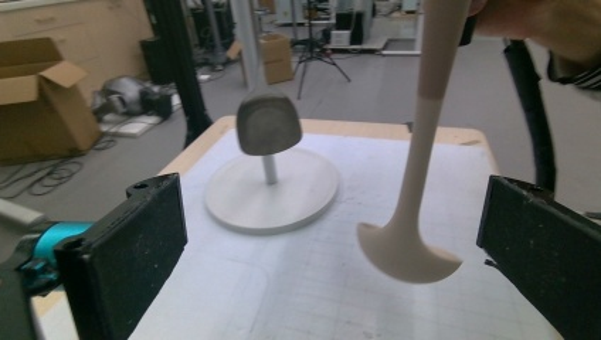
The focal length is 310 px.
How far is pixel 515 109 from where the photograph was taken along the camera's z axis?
207.6 centimetres

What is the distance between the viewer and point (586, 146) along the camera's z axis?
5.349ft

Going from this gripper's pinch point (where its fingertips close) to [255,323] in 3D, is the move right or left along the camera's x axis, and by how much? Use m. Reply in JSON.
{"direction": "left", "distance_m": 0.055}

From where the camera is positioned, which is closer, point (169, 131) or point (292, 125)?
point (292, 125)

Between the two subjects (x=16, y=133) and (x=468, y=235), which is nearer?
(x=468, y=235)

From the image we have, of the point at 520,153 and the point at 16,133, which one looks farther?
the point at 16,133

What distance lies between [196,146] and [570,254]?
0.654 m

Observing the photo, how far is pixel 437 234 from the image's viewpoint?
0.385 meters

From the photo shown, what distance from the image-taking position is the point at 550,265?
68 mm

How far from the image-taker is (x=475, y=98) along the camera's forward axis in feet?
7.437

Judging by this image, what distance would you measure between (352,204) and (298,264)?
126 millimetres

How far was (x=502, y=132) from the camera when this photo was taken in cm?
184.0

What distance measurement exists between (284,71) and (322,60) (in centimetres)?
57.1

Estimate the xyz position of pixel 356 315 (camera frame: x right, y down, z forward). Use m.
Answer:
(0.056, 0.145, 0.306)

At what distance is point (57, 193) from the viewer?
5.299ft

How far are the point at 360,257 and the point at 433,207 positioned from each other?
0.137 meters

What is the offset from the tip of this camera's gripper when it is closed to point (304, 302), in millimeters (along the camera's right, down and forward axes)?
(-6, 132, 208)

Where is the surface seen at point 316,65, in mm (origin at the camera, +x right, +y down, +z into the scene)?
(165, -1073, 3172)

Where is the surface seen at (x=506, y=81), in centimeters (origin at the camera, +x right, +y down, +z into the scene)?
(167.8, -72.1, 248.7)

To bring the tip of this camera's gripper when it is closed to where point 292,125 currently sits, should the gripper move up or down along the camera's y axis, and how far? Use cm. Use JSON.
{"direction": "up", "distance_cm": 6.3}

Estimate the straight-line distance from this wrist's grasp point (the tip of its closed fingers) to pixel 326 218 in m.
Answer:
0.315

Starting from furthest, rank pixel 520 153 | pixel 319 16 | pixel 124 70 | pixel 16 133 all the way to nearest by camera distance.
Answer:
pixel 319 16
pixel 124 70
pixel 16 133
pixel 520 153

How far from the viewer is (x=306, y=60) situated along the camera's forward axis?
3.146 m

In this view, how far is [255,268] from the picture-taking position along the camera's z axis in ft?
1.190

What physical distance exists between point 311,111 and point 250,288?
2021 millimetres

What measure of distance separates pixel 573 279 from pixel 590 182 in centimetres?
184.2

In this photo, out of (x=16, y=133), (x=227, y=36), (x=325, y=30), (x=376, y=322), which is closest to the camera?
(x=376, y=322)
